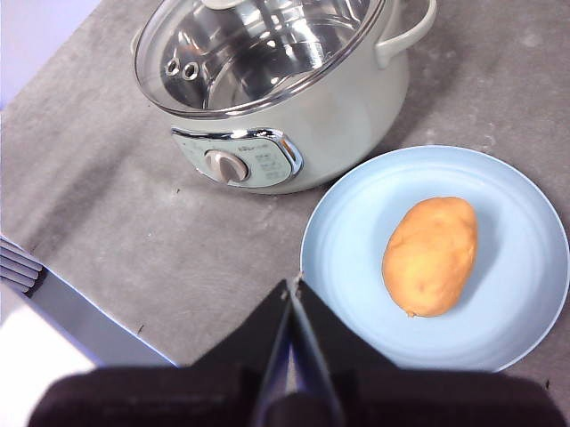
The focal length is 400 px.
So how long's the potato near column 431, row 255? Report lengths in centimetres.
9.4 centimetres
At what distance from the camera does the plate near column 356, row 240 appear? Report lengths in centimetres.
36.6 centimetres
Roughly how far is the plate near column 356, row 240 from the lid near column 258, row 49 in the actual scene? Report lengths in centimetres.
25.7 centimetres
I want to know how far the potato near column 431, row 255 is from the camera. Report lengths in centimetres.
28.1 centimetres
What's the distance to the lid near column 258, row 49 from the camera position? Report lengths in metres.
0.467 metres
